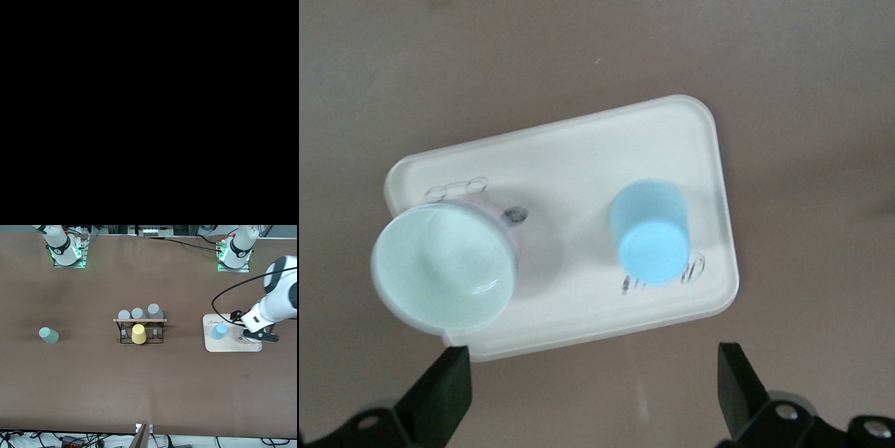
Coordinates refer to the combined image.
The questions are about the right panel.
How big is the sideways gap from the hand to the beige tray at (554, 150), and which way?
Laterally, the beige tray at (554, 150) lies away from the gripper tips by 5.2 cm left.
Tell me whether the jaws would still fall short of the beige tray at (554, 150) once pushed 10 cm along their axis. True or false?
True
